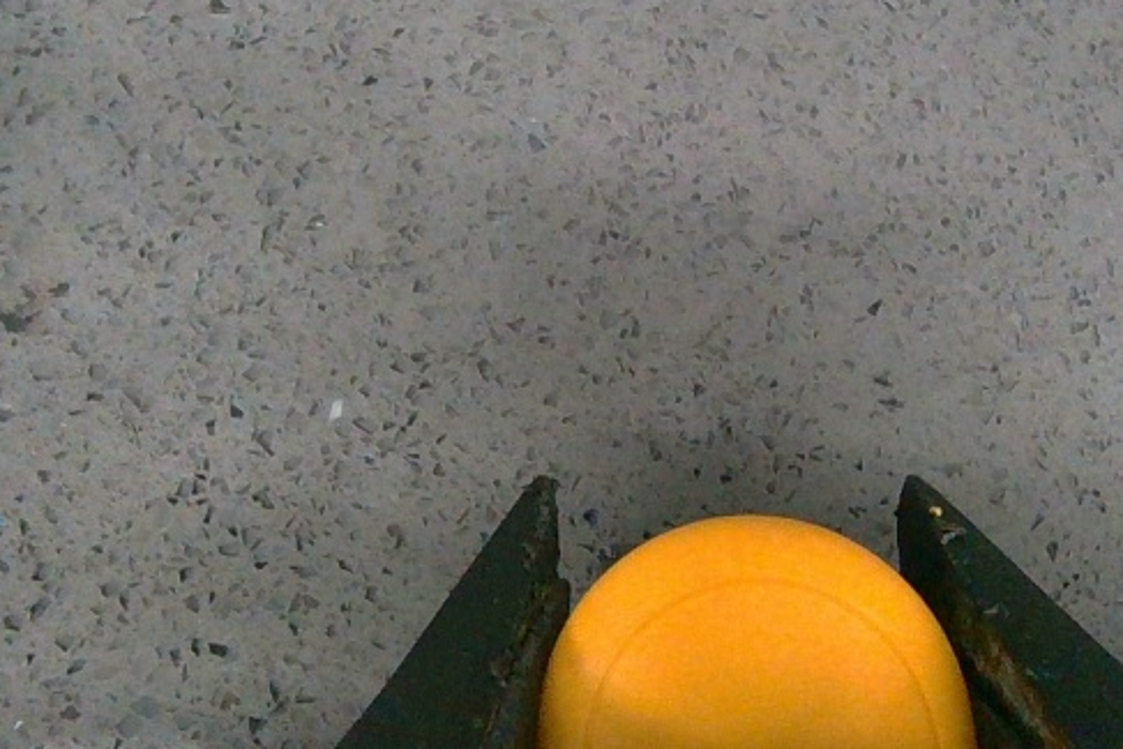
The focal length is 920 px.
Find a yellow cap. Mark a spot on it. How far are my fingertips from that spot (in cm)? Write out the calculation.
Where the fingertips would meet: at (709, 495), depth ≈ 10.2 cm
Yellow cap: at (755, 685), depth ≈ 7.4 cm
Forward = object depth − fingertip depth = 7.4 − 10.2 = -2.8 cm
Right of the fingertips ≈ 0.1 cm
Down from the fingertips ≈ 1.0 cm
Straight-line distance = √(forward² + right² + down²) = √((-2.8)² + 0.1² + 1.0²) = 3.0 cm
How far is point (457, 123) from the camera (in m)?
0.171
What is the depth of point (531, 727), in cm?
7.6
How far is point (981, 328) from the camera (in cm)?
17.3
